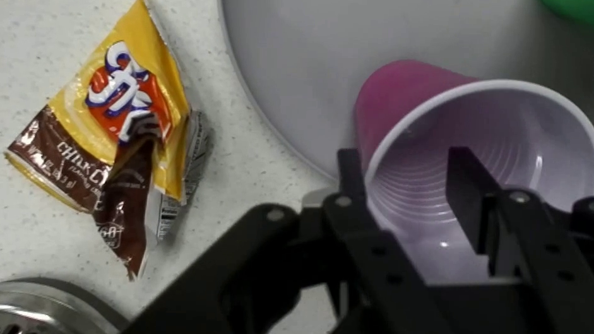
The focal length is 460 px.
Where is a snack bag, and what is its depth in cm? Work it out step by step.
Position in the image: (109, 127)
Edges: (73, 79), (197, 185)
Apparent span = √((197 − 73)² + (185 − 79)²) = 163 px
Real span ≈ 9.5 cm
Distance = focal length × real span / apparent span = 460 × 9.5 / 163 = 26.8 cm
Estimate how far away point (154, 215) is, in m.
0.270
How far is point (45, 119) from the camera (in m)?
0.274
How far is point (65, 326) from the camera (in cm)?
27.3
